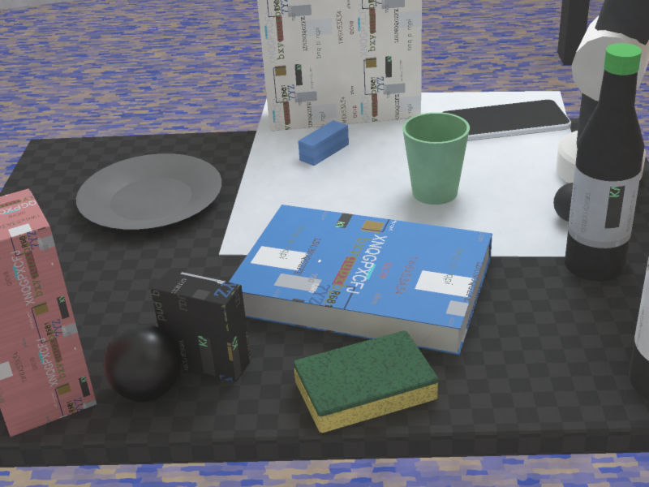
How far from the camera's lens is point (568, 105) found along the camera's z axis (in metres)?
2.938

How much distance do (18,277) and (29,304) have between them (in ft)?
0.092

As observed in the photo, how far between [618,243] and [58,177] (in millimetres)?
668

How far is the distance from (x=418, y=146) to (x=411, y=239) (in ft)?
0.396

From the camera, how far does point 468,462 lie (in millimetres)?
1759

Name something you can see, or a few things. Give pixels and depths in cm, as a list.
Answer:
- cup [436, 158]: 101.8 cm
- bottle [607, 174]: 86.1 cm

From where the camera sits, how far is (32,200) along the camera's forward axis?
0.749m

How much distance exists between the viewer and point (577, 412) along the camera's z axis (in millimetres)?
785

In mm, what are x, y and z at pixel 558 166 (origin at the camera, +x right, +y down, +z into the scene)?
(272, -89, 1089)

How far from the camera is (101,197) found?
109.8cm

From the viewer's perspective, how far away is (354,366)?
31.86 inches

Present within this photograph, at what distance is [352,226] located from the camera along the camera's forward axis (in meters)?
0.976

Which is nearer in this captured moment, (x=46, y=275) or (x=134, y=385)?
(x=46, y=275)

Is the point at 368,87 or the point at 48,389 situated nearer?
the point at 48,389

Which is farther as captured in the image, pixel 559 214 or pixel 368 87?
pixel 368 87

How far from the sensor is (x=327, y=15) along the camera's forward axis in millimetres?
1148

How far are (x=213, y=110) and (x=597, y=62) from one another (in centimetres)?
216.4

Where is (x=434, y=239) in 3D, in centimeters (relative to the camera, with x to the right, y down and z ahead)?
(11.1, -0.4, 94.9)
